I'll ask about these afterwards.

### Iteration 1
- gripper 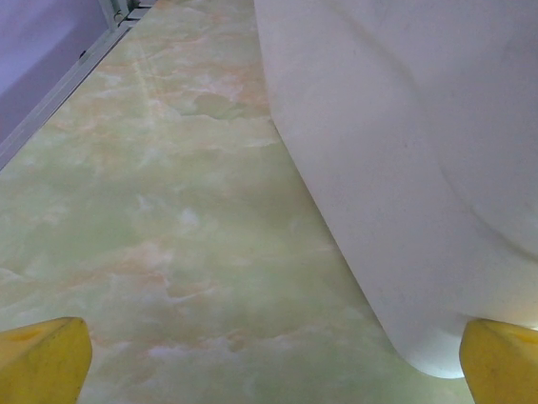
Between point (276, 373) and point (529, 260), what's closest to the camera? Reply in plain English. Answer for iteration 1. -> Going with point (529, 260).

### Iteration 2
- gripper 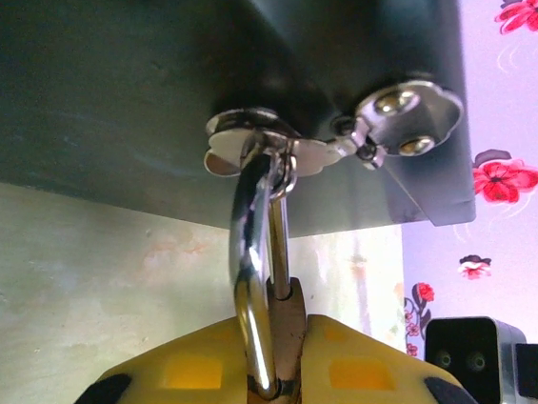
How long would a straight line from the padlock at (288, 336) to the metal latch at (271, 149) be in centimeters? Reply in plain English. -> Roughly 4.3 cm.
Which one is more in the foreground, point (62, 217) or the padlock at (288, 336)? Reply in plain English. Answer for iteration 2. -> It's the padlock at (288, 336).
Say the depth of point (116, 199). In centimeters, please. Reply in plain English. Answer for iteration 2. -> Close to 10.6 cm.
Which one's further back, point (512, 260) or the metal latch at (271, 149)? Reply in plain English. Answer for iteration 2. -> Point (512, 260) is further.
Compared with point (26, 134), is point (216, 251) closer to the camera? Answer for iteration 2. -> No.
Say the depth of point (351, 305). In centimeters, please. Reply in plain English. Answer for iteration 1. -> I'd say 16.6 cm.
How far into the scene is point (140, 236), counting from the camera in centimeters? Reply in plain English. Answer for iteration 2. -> Point (140, 236) sits about 12.7 cm away.
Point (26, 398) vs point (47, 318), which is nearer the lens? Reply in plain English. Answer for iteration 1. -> The closer one is point (26, 398).
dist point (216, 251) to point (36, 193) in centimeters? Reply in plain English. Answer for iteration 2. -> Looks like 8.0 cm.
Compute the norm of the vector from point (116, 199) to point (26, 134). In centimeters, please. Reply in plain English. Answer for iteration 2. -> ~4.1 cm
